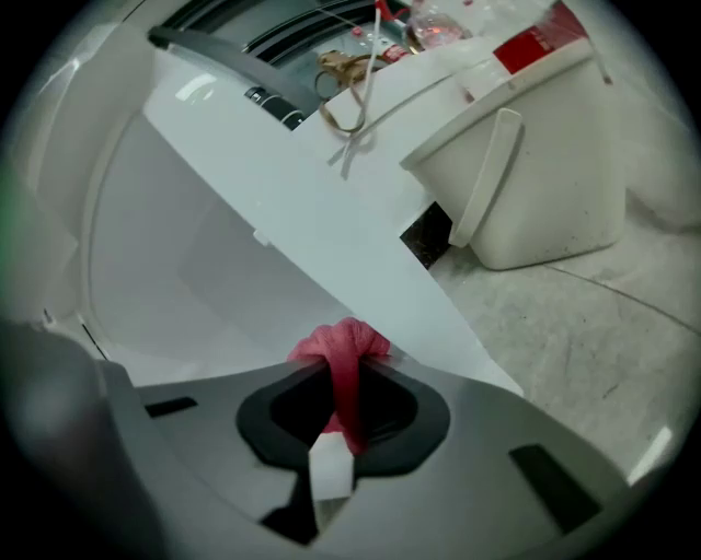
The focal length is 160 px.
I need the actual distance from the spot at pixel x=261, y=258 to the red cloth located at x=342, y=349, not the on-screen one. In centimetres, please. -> 19.2 centimetres
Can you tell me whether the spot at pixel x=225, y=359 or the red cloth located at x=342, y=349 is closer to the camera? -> the red cloth located at x=342, y=349
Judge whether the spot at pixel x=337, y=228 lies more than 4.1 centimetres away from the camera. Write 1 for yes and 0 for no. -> 1
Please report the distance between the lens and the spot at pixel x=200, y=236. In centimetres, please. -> 19.4 centimetres
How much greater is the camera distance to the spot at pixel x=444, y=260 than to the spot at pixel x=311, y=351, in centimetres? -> 22.4 centimetres
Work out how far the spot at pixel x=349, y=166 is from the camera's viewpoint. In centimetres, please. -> 27.9 centimetres
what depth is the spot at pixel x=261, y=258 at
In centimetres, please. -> 22.2 centimetres
